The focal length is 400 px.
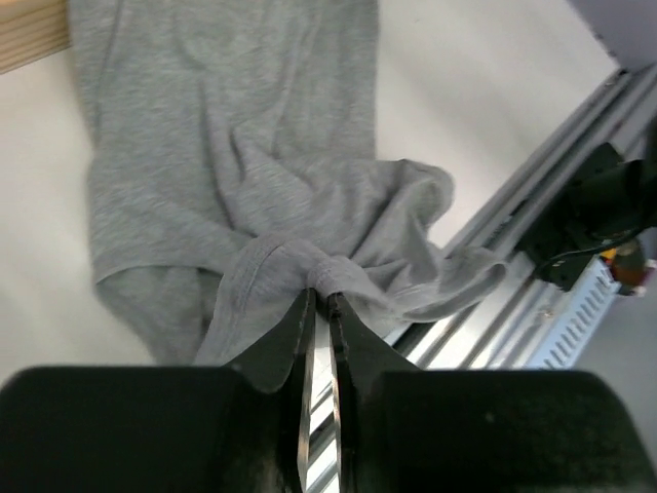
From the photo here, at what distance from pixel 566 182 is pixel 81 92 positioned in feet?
1.500

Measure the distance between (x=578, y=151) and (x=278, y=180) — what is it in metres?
0.359

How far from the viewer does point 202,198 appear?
29.5 centimetres

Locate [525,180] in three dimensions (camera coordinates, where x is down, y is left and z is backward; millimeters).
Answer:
(-73, -202, -413)

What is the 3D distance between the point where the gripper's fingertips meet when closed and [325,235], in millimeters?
150

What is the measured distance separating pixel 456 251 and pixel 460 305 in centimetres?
5.2

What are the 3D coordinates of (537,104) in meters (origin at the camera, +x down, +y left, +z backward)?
(-0.165, -0.234, -0.447)

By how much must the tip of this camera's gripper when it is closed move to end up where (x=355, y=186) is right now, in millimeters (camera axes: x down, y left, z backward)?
(-67, -21, -148)

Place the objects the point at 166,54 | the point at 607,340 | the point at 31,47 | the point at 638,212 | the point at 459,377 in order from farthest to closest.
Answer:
the point at 607,340
the point at 638,212
the point at 166,54
the point at 31,47
the point at 459,377

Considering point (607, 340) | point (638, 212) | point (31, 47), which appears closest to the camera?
point (31, 47)

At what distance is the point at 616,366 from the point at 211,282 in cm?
39.7

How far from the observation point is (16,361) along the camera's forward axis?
235 millimetres

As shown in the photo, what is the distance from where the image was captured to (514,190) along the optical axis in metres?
0.404

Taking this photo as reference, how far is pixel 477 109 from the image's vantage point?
41.2 cm

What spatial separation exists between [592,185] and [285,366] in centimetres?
41.7

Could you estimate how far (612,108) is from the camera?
0.495 m

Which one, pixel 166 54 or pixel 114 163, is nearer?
pixel 114 163

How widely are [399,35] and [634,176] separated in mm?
255

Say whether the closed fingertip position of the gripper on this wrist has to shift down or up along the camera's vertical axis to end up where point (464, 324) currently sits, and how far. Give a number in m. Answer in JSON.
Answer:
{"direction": "down", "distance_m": 0.045}

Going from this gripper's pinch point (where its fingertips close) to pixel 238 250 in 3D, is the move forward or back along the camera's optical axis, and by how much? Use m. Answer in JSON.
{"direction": "forward", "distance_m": 0.136}

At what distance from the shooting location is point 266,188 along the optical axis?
11.40 inches

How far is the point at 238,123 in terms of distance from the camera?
315 millimetres

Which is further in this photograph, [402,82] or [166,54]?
[402,82]

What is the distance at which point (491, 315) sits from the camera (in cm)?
35.8

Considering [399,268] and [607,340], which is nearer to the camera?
[399,268]

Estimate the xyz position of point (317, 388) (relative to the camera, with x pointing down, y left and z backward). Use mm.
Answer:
(101, 9, -292)

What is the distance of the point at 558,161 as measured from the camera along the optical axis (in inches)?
17.27
